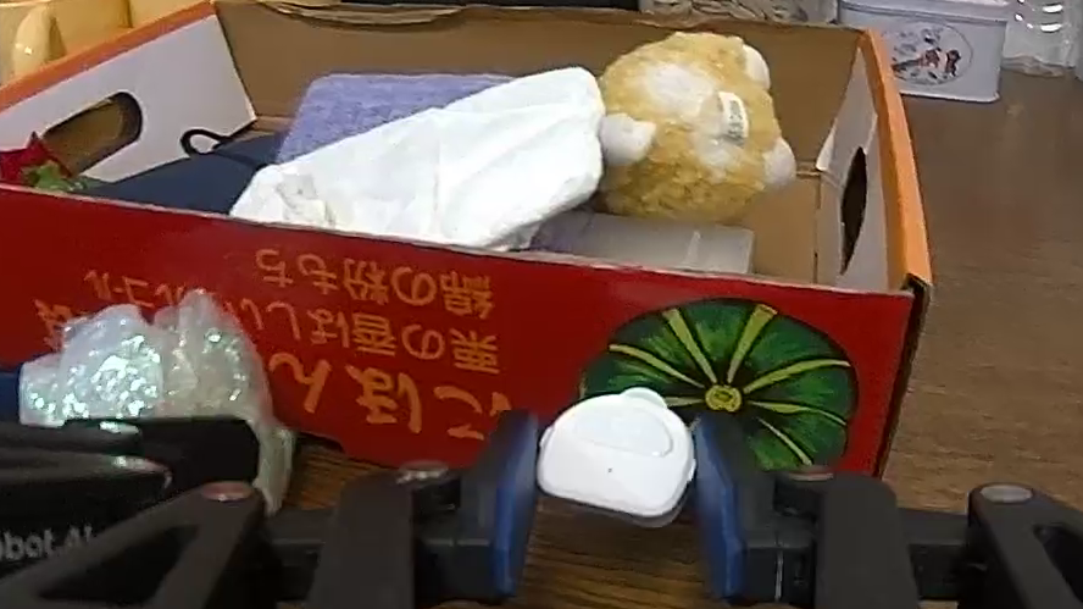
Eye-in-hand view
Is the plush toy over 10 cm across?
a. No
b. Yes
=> a
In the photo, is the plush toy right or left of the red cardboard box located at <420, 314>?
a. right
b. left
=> a
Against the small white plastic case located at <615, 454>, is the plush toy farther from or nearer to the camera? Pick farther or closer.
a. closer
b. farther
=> b
